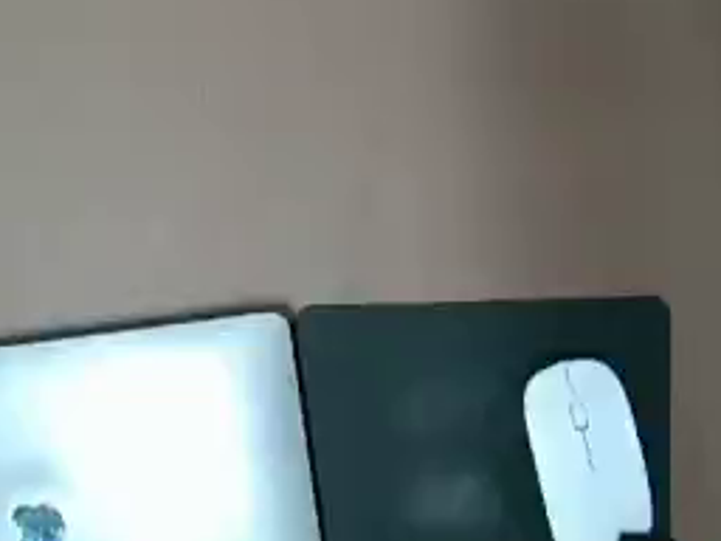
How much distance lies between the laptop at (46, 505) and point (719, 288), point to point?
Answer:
393 mm.
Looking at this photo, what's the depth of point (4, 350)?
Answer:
603 mm.
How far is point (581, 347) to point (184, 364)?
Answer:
219 mm.
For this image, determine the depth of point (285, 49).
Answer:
586 mm.
